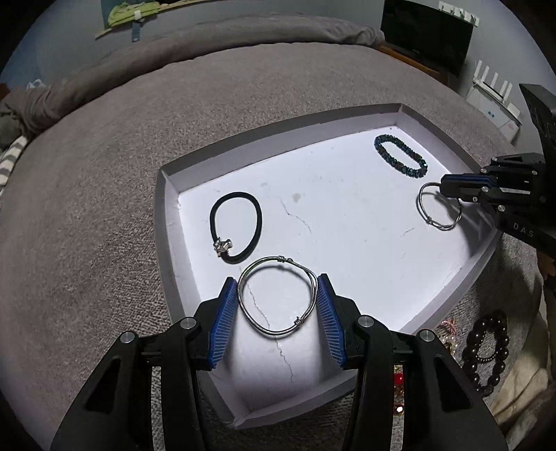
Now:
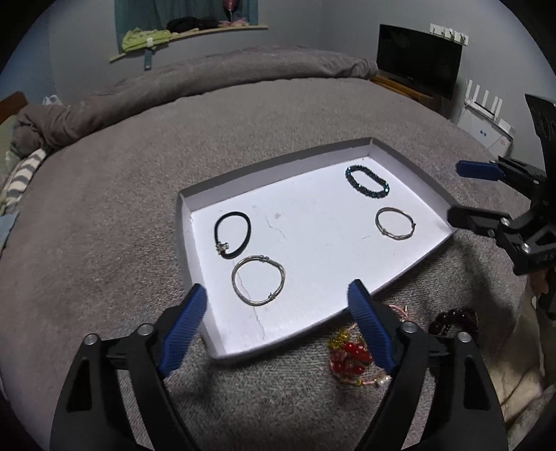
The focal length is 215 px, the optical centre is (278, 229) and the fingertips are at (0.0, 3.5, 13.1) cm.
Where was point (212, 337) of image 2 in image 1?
[221, 393]
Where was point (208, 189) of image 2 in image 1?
[200, 163]
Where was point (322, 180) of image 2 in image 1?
[348, 151]
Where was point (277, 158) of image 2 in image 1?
[287, 121]
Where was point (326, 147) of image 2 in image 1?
[347, 111]
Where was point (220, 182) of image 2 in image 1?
[215, 152]
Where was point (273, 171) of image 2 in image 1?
[284, 138]
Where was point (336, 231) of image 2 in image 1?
[375, 220]
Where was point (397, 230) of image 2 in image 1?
[442, 219]
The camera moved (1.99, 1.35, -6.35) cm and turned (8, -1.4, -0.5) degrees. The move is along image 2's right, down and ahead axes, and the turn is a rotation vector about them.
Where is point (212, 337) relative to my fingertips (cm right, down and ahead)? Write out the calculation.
Match in image 1: (221, 393)
Lens distortion: too large to triangulate
Depth ≈ 13.7 cm
Right of the camera ≈ -4.8 cm
Down from the camera ≈ 7.9 cm
Offset = (right, down, depth) - fingertips = (-4.8, 7.9, 13.7) - (0.0, 3.5, 13.1) = (-4.8, 4.4, 0.6) cm
If I closed now, would that point be between the fingertips? no
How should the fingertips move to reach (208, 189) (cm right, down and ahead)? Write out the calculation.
Match in image 1: (200, 163)
Lens distortion: small
Without the rotation = (200, 163) rotated by (-8, 1.4, 0.5) degrees = (209, 194)
Shift in y = 194 - 189 = 5 px, too small to triangulate
Depth ≈ 24.0 cm
Right of the camera ≈ -8.1 cm
Down from the camera ≈ -4.7 cm
Offset = (right, down, depth) - fingertips = (-8.1, -4.7, 24.0) - (0.0, 3.5, 13.1) = (-8.1, -8.2, 10.9) cm
If I closed now, would that point be between the fingertips? no
